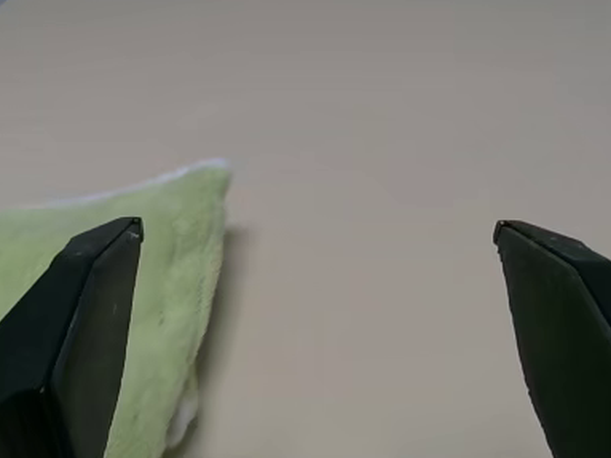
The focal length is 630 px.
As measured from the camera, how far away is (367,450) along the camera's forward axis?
20.6 centimetres

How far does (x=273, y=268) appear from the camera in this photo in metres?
0.288

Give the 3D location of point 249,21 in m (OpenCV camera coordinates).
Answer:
(-0.059, -0.221, 0.655)

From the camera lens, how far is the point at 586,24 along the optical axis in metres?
0.559

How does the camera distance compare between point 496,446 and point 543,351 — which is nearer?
point 543,351

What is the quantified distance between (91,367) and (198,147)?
319 millimetres

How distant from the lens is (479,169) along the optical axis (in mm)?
353

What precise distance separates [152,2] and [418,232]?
61.0 centimetres

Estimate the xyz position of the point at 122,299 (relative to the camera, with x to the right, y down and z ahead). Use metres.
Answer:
(-0.032, 0.012, 0.109)

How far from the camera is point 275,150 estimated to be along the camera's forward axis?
388mm

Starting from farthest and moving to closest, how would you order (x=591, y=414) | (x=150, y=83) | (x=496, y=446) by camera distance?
1. (x=150, y=83)
2. (x=496, y=446)
3. (x=591, y=414)

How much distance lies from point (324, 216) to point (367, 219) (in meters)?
0.022

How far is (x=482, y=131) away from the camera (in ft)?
1.290

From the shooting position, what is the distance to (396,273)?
0.281 meters

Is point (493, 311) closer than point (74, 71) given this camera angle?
Yes

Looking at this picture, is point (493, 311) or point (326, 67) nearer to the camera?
point (493, 311)

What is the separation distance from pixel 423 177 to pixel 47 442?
0.963 ft

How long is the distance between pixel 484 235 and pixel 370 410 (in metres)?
0.117

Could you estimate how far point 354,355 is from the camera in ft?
0.791

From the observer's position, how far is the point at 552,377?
0.102m

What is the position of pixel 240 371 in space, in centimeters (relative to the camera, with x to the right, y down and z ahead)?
(-2.4, 5.3, 23.8)

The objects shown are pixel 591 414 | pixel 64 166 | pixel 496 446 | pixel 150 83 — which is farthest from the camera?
pixel 150 83

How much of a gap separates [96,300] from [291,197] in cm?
24.9
